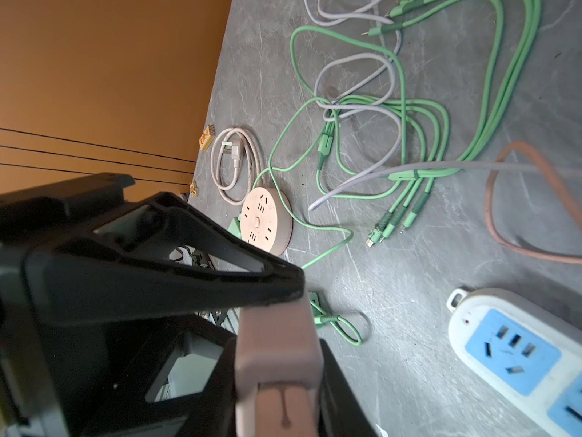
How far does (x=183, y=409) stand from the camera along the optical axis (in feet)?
0.31

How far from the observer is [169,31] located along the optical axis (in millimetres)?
528

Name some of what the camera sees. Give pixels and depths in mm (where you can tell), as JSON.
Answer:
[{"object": "blue socket", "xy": [511, 352], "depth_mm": 158}, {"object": "pink-brown cable", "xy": [489, 206]}]

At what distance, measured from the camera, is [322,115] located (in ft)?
1.04

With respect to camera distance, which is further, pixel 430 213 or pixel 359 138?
pixel 359 138

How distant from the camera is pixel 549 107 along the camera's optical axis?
16.7cm

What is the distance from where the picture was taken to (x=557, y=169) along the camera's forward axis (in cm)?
16.4

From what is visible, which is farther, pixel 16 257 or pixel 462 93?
pixel 462 93

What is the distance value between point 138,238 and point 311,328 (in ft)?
0.25

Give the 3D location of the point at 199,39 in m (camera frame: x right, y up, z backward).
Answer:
(-0.217, 0.395, -0.563)

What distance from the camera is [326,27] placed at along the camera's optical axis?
1.024ft

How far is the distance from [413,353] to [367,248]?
0.309ft

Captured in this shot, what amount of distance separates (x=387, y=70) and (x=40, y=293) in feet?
0.97

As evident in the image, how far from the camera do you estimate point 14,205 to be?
0.07 m

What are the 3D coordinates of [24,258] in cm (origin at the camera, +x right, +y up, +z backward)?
(-7.0, -1.0, -6.1)

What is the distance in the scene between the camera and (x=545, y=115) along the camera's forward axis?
0.552 ft

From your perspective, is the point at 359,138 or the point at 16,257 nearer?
the point at 16,257
